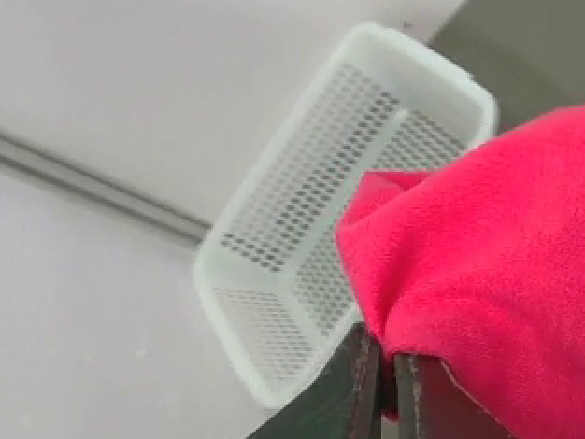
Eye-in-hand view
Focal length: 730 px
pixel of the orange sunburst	Not visible
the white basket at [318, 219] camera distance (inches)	34.1
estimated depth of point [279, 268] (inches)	34.5
